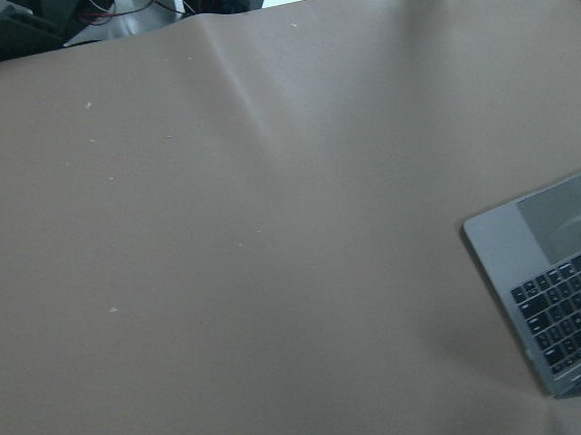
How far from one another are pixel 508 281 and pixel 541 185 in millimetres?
158

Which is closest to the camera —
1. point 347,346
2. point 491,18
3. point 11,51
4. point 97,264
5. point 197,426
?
point 197,426

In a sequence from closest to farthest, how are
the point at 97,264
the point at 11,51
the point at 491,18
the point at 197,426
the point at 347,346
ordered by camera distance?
1. the point at 197,426
2. the point at 97,264
3. the point at 347,346
4. the point at 11,51
5. the point at 491,18

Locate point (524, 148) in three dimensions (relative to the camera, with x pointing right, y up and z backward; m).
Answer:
(0.313, 0.092, -0.639)

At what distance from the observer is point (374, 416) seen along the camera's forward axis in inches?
18.33

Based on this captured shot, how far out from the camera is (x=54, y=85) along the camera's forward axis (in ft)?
1.676

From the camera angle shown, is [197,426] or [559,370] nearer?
[197,426]

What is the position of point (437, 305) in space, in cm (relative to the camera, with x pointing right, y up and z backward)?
(16.1, -9.7, -52.5)

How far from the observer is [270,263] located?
0.496 m

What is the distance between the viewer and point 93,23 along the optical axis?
1.982 ft

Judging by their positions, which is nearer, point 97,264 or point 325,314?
point 97,264

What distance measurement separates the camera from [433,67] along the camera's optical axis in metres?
0.653

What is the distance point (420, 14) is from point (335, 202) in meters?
0.335

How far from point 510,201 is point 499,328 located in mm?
159

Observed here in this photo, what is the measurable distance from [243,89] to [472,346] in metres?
0.388

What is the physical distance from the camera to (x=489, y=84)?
2.189ft

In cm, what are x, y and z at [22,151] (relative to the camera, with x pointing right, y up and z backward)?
(-26.6, 6.6, -47.7)

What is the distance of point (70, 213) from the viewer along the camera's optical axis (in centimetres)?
46.6

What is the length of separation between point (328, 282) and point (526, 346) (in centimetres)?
23.2

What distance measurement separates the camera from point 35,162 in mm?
476

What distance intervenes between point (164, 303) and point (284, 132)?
0.236 metres

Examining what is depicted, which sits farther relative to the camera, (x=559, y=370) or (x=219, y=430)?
(x=559, y=370)

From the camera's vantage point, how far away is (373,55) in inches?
24.98
